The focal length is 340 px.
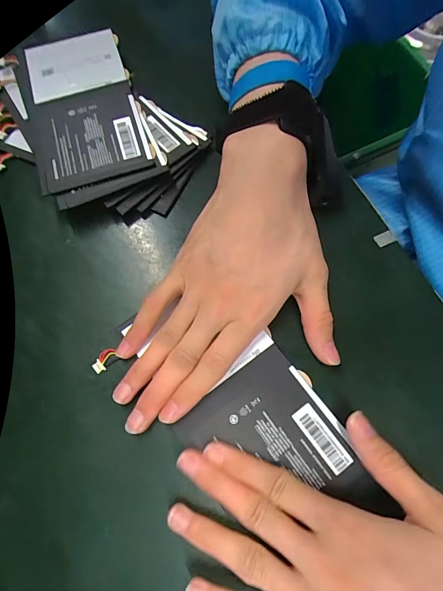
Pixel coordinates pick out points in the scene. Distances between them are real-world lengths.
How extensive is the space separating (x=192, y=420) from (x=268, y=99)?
0.215 meters

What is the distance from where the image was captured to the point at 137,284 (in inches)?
10.25

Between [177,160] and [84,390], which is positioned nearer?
[84,390]

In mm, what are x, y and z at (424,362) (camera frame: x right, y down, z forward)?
(141, 47, 238)

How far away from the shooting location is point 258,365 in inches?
9.24

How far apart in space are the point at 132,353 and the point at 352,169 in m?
0.405

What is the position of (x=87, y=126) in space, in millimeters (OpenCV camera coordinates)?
(-110, -139, 282)

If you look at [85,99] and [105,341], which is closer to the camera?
[105,341]

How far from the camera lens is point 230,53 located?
24.6 cm

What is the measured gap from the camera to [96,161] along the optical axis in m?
0.271

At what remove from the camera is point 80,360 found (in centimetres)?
24.1

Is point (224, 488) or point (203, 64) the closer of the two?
point (224, 488)

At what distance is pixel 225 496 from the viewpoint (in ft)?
0.652

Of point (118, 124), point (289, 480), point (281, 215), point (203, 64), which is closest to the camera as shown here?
point (289, 480)

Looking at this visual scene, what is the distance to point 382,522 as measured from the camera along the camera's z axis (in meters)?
0.172

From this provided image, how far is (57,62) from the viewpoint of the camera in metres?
0.303

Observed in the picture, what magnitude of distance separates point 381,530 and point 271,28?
30.4 centimetres

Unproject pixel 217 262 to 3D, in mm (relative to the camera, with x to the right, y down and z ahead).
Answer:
(-2, -22, 225)

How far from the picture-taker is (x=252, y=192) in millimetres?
217

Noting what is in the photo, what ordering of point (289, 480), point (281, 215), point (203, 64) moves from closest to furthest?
1. point (289, 480)
2. point (281, 215)
3. point (203, 64)

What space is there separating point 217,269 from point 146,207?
0.314 ft

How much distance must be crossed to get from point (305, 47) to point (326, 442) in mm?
267

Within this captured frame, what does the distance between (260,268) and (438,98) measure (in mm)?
161
